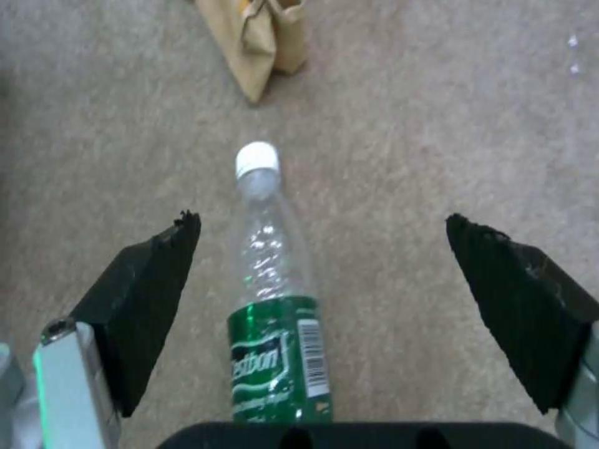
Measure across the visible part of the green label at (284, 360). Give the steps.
True size ≈ 5.2 cm
Edge pixels: (231, 364), (324, 358)
Apparent size = √((324 - 231)² + (364 - 358)²) = 93 px
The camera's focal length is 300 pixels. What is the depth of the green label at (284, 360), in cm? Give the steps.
Depth = focal length × true size / apparent size = 300 × 5.2 / 93 = 16.8 cm
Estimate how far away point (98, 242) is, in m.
0.22
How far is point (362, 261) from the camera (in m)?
0.23
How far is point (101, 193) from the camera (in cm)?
22.7
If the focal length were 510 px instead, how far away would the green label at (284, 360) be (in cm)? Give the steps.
Depth = focal length × true size / apparent size = 510 × 5.2 / 93 = 28.5 cm
